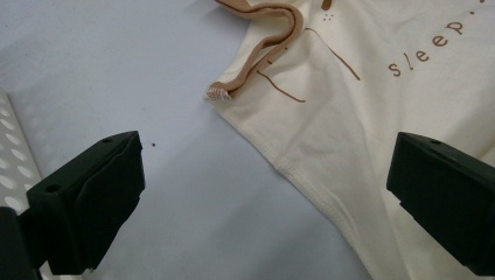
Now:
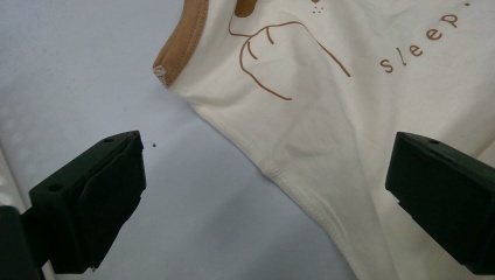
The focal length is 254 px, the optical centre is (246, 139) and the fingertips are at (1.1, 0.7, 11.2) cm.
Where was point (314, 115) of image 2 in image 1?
[326, 115]
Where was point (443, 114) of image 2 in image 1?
[448, 117]
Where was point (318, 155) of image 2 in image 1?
[329, 153]
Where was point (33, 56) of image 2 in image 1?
[57, 59]
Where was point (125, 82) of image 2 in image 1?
[144, 83]
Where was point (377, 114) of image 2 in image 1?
[385, 116]
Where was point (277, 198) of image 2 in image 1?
[289, 194]
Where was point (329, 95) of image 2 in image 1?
[341, 96]
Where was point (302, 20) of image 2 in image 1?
[314, 27]
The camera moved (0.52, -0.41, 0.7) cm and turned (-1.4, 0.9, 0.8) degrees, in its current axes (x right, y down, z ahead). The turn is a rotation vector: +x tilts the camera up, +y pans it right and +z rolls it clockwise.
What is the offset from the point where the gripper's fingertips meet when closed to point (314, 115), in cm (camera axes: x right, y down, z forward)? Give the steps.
Same point in image 1: (326, 115)
Lens distortion: small
Without the rotation = (326, 115) rotated by (1.4, -0.9, -0.8) degrees = (321, 108)
Parallax in x = 321 - 314 = 7 px, too small to triangulate
Depth ≈ 13.1 cm
Right of the camera = (x - centre x) × depth / focal length = (314 - 246) × 13.1 / 254 = 3.5 cm
Down from the camera = (y - centre y) × depth / focal length = (115 - 139) × 13.1 / 254 = -1.2 cm
Offset = (right, down, depth) - fingertips = (3.5, -1.2, 13.1) - (1.1, 0.7, 11.2) = (2.4, -1.9, 1.9) cm
Between the fingers? no
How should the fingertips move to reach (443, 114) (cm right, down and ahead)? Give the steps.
Same point in image 1: (448, 117)
Lens distortion: small
Without the rotation = (448, 117) rotated by (1.4, -0.9, -0.8) degrees = (442, 108)
Parallax in y = 108 - 114 = -6 px, too small to triangulate
Depth ≈ 11.8 cm
Right of the camera ≈ 9.3 cm
Down from the camera ≈ -1.2 cm
Offset = (right, down, depth) - fingertips = (9.3, -1.2, 11.8) - (1.1, 0.7, 11.2) = (8.2, -1.9, 0.6) cm
Between the fingers? no
